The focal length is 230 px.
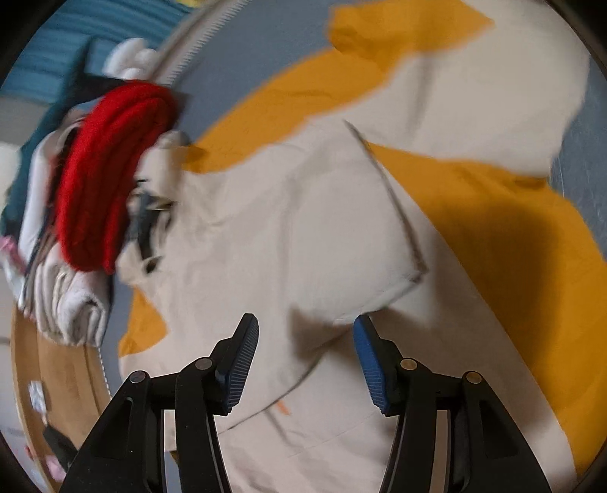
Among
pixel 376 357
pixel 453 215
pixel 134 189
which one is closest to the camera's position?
pixel 376 357

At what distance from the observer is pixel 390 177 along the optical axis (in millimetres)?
134

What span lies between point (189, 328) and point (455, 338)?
0.255m

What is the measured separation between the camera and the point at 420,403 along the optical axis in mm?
54

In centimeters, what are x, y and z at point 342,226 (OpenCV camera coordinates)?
(2.4, -2.0, 15.2)

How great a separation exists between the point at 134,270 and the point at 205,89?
39.3 centimetres

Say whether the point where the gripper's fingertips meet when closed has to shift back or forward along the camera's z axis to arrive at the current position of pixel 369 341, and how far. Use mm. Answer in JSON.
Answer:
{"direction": "back", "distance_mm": 38}

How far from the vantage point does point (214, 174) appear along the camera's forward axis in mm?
232

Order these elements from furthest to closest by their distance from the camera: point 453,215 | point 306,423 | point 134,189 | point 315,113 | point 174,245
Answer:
point 134,189 > point 174,245 > point 315,113 > point 306,423 > point 453,215

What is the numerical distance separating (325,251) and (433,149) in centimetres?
9.8

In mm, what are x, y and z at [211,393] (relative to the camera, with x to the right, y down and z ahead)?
(-31, 46, 64)

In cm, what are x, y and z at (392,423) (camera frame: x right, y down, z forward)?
(5.3, 10.0, 10.8)

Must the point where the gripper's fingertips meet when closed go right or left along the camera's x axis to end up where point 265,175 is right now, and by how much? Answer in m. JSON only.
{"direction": "left", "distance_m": 0.036}

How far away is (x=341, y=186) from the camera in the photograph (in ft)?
0.507

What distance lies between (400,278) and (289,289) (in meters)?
0.081

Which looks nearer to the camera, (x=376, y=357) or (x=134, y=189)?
(x=376, y=357)

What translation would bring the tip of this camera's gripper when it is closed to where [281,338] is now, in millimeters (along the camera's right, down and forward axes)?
(-18, 24, 38)

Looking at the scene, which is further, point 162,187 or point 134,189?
point 134,189

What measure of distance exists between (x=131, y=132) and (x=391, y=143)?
53.3 cm

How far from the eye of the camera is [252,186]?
206 mm

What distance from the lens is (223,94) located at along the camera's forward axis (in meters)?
0.315

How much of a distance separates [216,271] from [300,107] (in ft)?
0.587

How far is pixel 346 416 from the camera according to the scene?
0.126 meters

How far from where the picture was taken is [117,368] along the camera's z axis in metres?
0.562

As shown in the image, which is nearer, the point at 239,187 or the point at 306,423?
the point at 306,423

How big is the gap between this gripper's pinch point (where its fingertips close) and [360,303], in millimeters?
34

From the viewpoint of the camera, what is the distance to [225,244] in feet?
0.723
